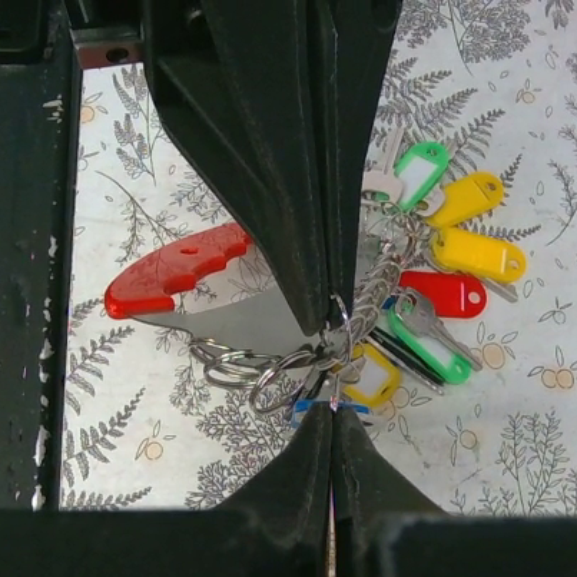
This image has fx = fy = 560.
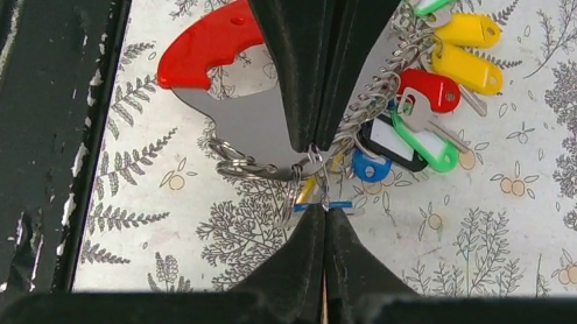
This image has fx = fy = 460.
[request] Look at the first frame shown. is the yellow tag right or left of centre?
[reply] right
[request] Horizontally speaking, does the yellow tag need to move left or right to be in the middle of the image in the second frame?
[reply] left
